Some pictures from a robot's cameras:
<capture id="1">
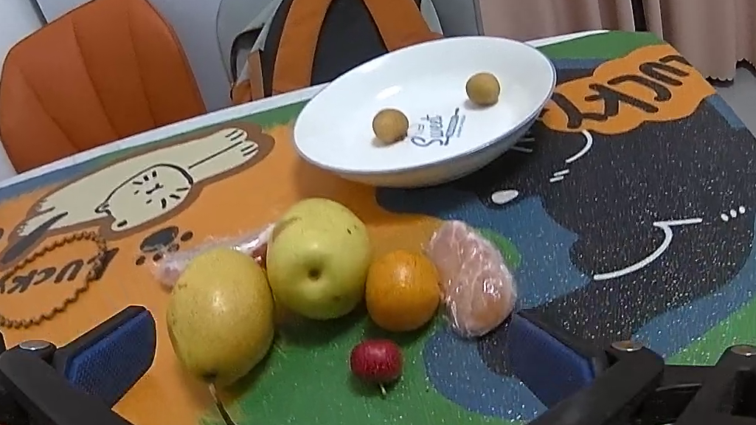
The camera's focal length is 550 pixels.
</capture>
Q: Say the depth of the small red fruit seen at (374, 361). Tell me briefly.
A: Roughly 24.4 centimeters.
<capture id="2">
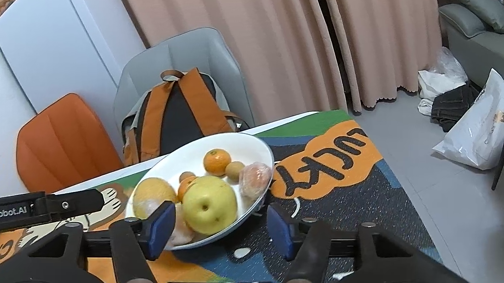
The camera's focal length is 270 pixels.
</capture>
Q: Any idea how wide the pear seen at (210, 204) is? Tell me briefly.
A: Best guess: 5.6 centimeters.
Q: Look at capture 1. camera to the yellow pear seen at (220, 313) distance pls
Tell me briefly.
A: Roughly 26.4 centimeters from the viewpoint.
